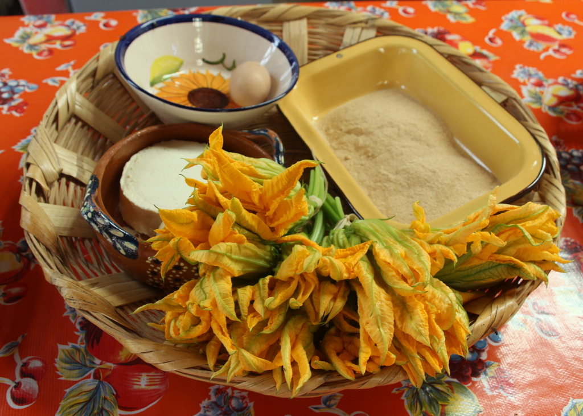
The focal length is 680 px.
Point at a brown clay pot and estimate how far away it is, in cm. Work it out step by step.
Position in the image: (109, 196)
Edge pixels: (102, 245), (266, 130)
Span in the image = sqrt((266 - 102)^2 + (245 - 130)^2) = 200 px
True span: about 19.5 cm
Distance from the camera = focal length * true span / span in the image = 680 * 19.5 / 200 = 66.3 cm
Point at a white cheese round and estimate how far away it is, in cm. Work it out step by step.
Position in the image: (156, 182)
Edge pixels: (127, 223), (187, 141)
Span in the image = sqrt((187 - 127)^2 + (223 - 141)^2) = 102 px
True span: about 10.2 cm
Distance from the camera = focal length * true span / span in the image = 680 * 10.2 / 102 = 68.0 cm
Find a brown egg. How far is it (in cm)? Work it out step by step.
Position in the image: (249, 83)
Edge pixels: (241, 106), (257, 62)
Span in the image = sqrt((257 - 241)^2 + (106 - 62)^2) = 47 px
True span: about 5.3 cm
Distance from the camera = focal length * true span / span in the image = 680 * 5.3 / 47 = 76.7 cm
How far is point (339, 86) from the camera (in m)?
0.851
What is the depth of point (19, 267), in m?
0.662
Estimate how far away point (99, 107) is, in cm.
75.8
